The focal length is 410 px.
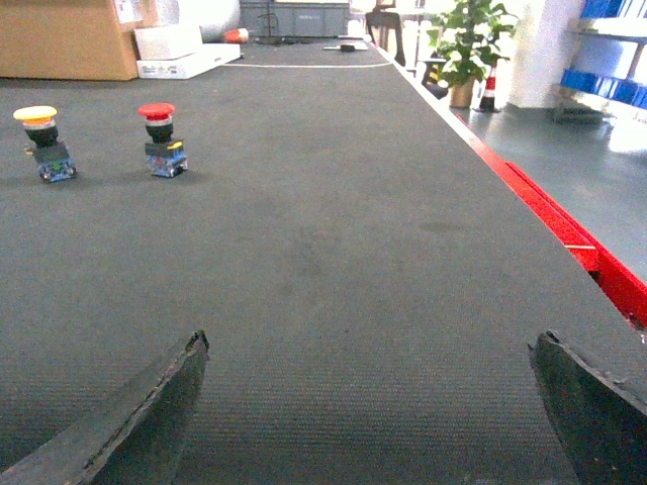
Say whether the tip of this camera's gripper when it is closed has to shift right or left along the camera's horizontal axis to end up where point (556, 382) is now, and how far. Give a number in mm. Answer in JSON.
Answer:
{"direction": "right", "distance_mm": 42}

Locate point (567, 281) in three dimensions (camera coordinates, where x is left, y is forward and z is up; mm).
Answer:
(-187, 320, -24)

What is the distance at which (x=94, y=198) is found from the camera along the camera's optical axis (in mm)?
435

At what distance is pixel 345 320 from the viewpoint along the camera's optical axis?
10.87 inches

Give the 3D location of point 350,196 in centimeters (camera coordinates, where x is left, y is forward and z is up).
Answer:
(-2.2, 45.3, 6.1)

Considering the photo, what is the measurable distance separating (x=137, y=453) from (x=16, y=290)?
0.305 m

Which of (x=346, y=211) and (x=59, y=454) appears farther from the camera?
(x=346, y=211)

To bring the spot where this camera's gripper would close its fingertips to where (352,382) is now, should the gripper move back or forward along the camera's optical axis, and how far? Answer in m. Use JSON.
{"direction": "forward", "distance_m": 0.138}

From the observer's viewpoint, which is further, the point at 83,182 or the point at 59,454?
the point at 83,182

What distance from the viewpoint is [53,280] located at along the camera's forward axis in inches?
12.27

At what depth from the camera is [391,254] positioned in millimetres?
348

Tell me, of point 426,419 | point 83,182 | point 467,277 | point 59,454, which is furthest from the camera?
point 83,182

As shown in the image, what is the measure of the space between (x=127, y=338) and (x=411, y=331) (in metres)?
0.186

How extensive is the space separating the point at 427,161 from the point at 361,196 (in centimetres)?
16.1

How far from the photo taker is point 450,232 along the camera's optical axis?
15.06 inches

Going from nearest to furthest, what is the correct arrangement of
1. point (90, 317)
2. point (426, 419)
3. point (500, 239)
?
point (426, 419) < point (90, 317) < point (500, 239)

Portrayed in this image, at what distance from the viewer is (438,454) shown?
213 mm

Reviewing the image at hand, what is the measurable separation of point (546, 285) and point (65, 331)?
347mm

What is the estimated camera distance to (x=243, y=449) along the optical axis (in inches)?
8.34

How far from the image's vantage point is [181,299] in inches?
11.58

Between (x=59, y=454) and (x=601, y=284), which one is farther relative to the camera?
(x=601, y=284)

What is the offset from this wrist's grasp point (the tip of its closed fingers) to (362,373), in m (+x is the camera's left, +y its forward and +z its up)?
(-0.010, 0.143, -0.050)

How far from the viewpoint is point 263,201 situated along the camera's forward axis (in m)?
0.434

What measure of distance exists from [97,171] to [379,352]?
1.427ft

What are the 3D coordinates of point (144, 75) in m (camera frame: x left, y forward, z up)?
(0.527, 1.141, 0.499)

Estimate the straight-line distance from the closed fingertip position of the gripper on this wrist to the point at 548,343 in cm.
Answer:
4.3

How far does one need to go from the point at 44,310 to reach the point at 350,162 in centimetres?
39.1
